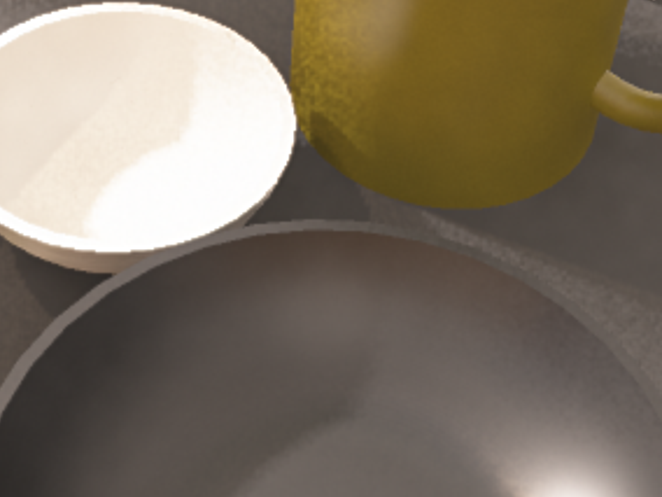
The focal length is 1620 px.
The spot at (x=465, y=376) is at a depth of 14.0 inches.
From where the picture was taken, the bowl located at (x=115, y=134) is about 16.1 inches away.
The extra depth of the spot at (x=541, y=243) over the spot at (x=124, y=365) is 2.2 inches.
The spot at (x=565, y=47) has a depth from the camera of 14.6 inches.
The estimated depth of the spot at (x=402, y=346) from the camera is 14.2 inches.
The real-world distance between the spot at (x=402, y=346) and the bowl located at (x=115, y=134) is approximately 3.9 inches.
